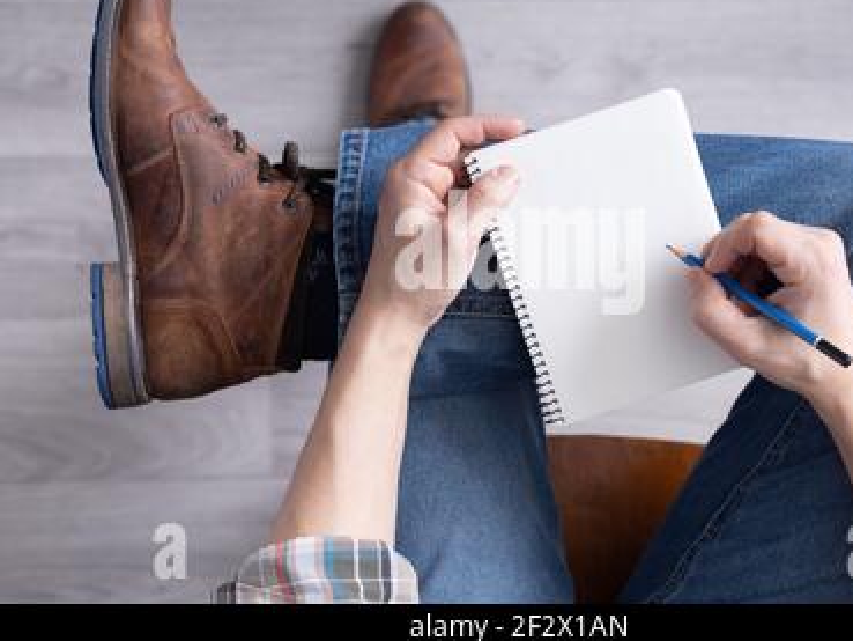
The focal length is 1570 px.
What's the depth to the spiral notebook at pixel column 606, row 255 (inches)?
around 40.4 in
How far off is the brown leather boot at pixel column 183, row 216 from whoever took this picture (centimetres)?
around 107.3 cm
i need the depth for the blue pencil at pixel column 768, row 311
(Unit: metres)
around 0.962 m
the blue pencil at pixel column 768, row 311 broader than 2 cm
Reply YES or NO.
NO
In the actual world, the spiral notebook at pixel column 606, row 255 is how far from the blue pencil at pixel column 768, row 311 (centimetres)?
around 12.1 cm
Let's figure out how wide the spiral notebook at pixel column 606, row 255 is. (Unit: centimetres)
around 14.5 cm
